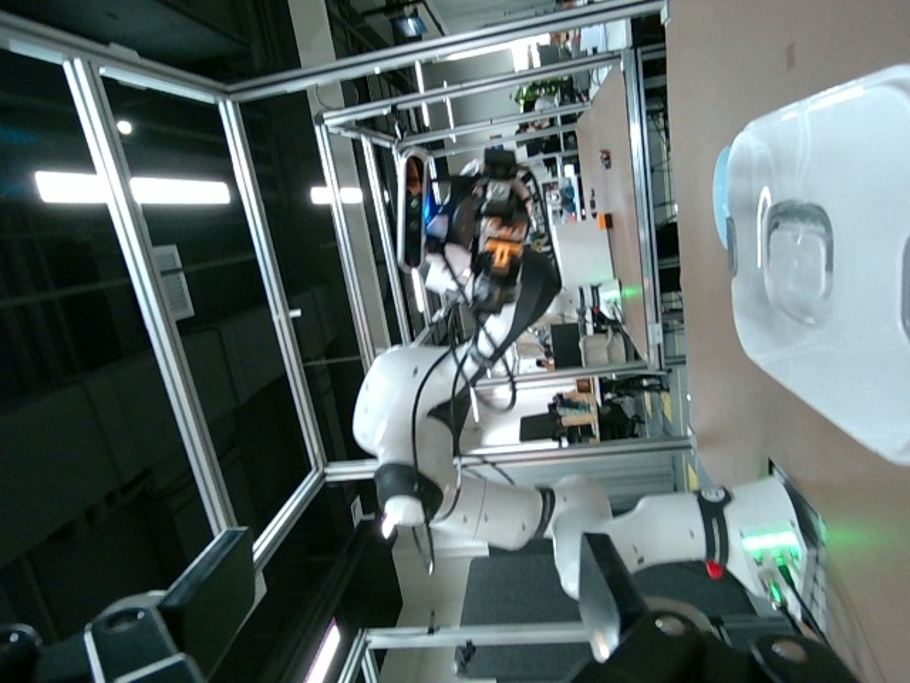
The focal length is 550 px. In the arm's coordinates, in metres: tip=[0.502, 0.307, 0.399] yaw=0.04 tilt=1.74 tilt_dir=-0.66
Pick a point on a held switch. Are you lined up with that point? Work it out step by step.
Held switch: pixel (496, 239)
Going straight down, the gripper lands: right of the picture
Error right in the picture: about 0.223 m (measured in the arm's xy plane; from this camera angle, the point appears left of the landing spot)
Error up in the picture: about -0.328 m
Picture right, in the arm's axes = (cos(yaw), sin(yaw)) = (cos(0.04), sin(0.04)) = (0.999, 0.040)
Picture up, in the arm's axes = (-sin(yaw), cos(yaw)) = (-0.040, 0.999)
Move = error right * picture right + error up * picture up = 0.223 * (0.999, 0.040) + (-0.328) * (-0.040, 0.999) = (0.236, -0.319) m
Goal = tip + move = (0.502, 0.307) + (0.236, -0.319) = (0.738, -0.012) m
Distance to move = sqrt(0.236^2 + (-0.319)^2) = 0.397 m
Lined up (within 0.02 m)? 0.397 >= 0.02, so no
